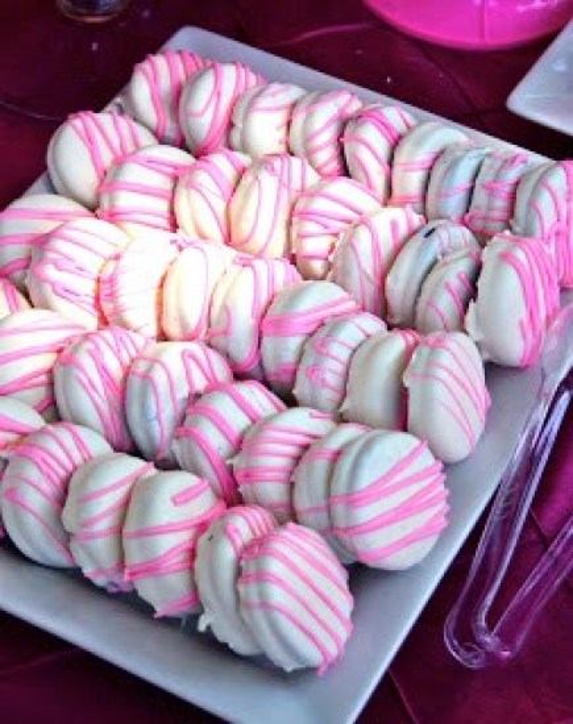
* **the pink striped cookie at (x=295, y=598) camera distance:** 70.2 cm
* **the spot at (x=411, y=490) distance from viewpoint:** 73.0 cm
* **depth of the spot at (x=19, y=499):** 74.0 cm
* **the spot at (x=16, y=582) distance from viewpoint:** 74.1 cm
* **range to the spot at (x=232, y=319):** 79.6 cm
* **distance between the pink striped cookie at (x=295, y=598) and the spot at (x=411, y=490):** 5.9 cm
